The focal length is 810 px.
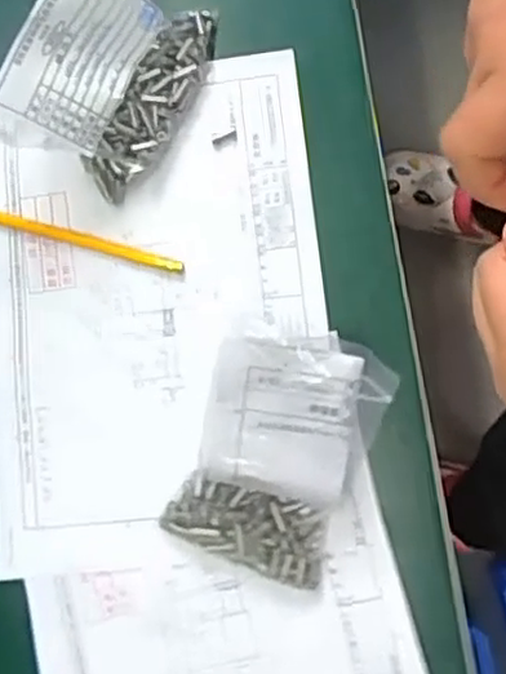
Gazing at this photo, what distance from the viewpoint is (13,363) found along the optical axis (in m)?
0.50

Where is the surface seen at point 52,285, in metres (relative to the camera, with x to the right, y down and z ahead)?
(-0.124, -0.034, 0.500)

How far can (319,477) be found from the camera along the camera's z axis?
466 millimetres

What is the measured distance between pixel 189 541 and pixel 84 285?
0.16 m

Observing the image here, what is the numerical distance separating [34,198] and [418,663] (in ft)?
1.13

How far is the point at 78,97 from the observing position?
0.43 meters

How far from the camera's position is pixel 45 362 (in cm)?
50.2

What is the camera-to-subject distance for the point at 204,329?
494mm

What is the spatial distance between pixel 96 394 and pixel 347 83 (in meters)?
0.24

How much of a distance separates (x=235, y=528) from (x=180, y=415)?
0.07 meters

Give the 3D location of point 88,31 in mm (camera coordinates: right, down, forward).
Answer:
(-93, -171, 426)

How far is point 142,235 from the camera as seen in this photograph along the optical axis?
1.616 ft

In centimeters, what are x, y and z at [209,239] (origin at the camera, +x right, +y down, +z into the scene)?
(-2.7, -6.1, 49.2)

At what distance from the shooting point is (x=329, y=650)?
504 mm

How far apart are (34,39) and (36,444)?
0.24m

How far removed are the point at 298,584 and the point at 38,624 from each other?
0.15m

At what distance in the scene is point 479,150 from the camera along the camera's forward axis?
0.879 ft

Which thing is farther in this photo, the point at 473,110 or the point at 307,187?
the point at 307,187

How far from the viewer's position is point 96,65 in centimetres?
43.7

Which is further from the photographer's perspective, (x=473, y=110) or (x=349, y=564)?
(x=349, y=564)

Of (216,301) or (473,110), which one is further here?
(216,301)
